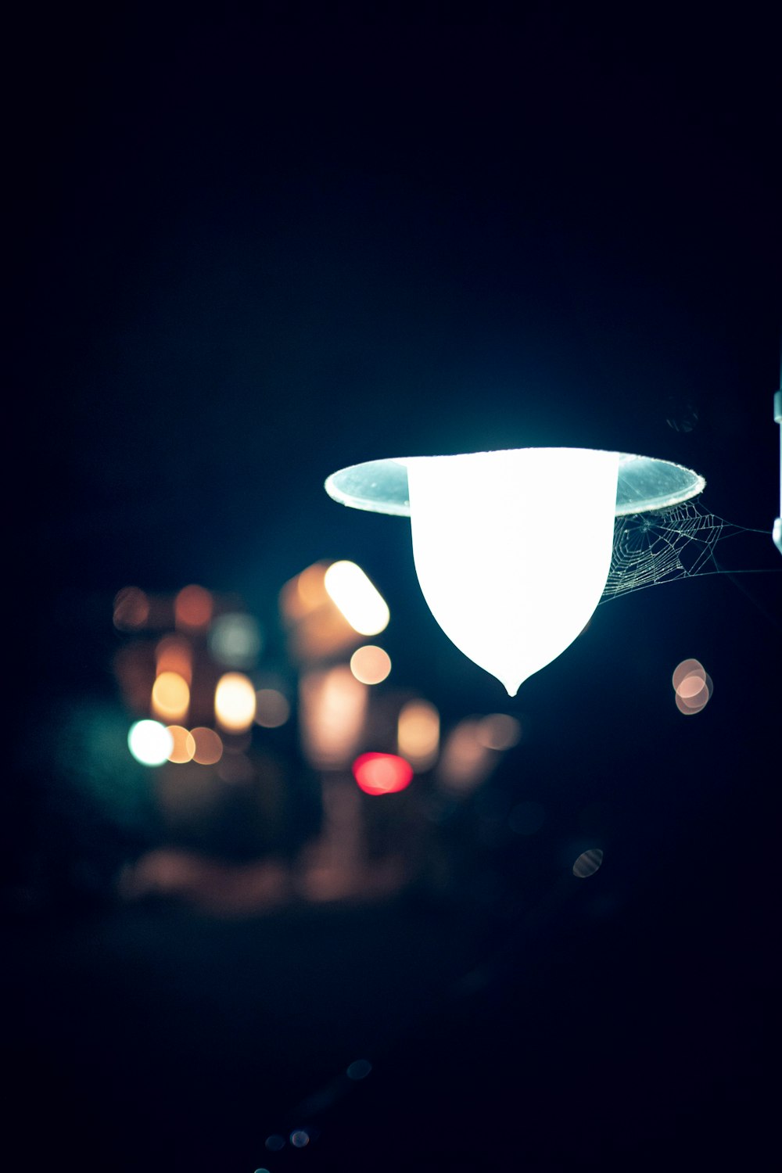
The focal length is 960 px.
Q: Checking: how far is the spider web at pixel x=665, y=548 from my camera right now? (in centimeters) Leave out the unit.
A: 100.2
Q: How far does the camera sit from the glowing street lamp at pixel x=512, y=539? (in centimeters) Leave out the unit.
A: 81.8
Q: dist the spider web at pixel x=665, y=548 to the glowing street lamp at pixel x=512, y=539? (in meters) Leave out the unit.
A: 0.259
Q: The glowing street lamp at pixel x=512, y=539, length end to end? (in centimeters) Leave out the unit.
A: 31.7
